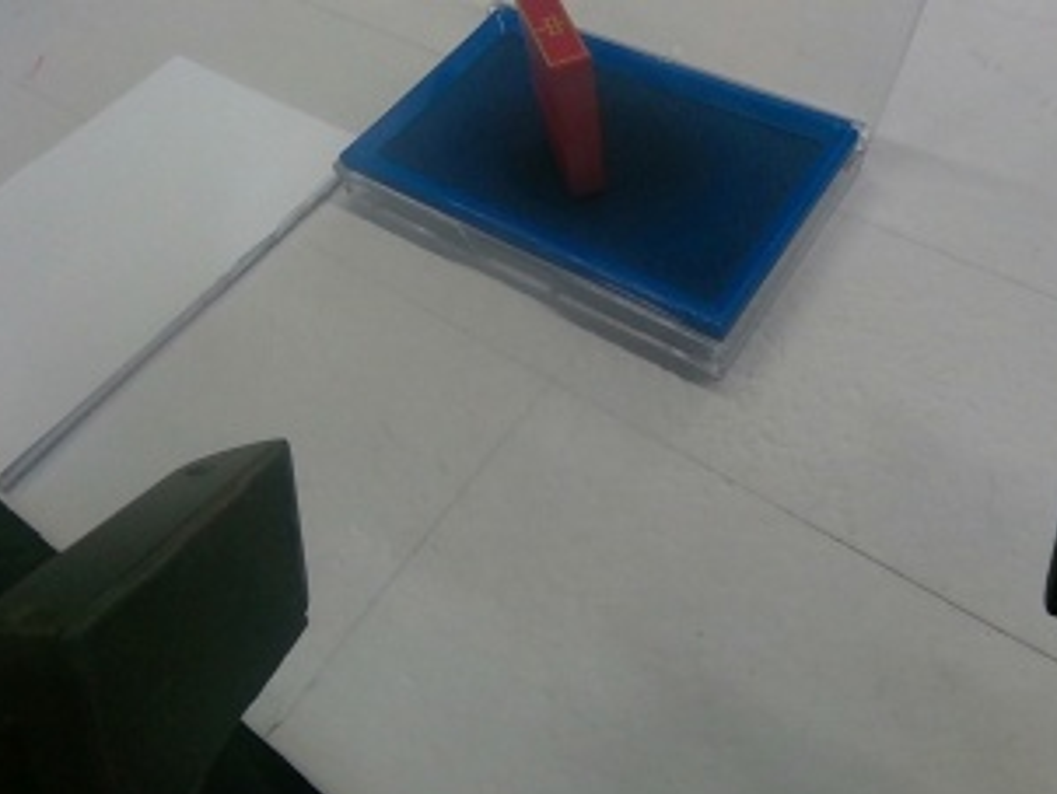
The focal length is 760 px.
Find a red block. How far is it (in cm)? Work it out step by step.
Location: (558, 85)
Endpoints: (540, 100), (595, 89)
Apparent span = √((595 − 540)² + (100 − 89)²) = 56 px
Actual span ≈ 1.4 cm
Depth = focal length × actual span ÷ apparent span = 760 × 1.4 ÷ 56 = 19.0 cm
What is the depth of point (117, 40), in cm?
29.8
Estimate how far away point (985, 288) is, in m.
0.204
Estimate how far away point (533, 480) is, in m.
0.188
